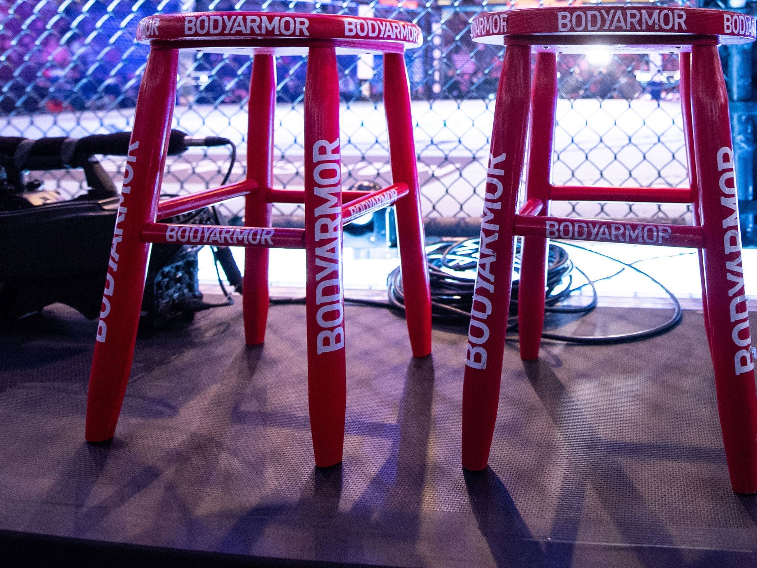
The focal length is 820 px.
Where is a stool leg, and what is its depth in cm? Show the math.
Pixel: (723, 270)
Opposite edges: (702, 48), (745, 492)
Apparent size = √((745 - 702)² + (492 - 48)²) = 446 px
Real size ≈ 45.4 cm
Depth = focal length · real size / apparent size = 820 · 45.4 / 446 = 83.5 cm
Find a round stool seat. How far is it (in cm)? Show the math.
Pixel: (279, 32)
Opposite edges: (138, 28), (422, 36)
Apparent size = √((422 - 138)² + (36 - 28)²) = 284 px
Real size ≈ 30.7 cm
Depth = focal length · real size / apparent size = 820 · 30.7 / 284 = 88.6 cm
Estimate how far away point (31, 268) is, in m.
1.28
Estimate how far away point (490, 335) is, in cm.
87.9
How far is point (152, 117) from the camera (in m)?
0.94
